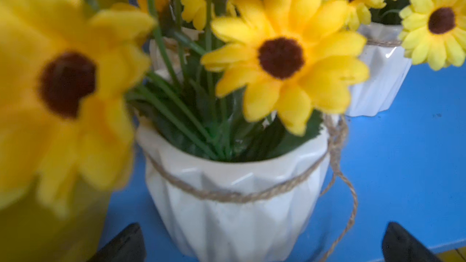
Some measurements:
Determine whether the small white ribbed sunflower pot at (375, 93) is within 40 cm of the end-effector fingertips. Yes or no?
yes
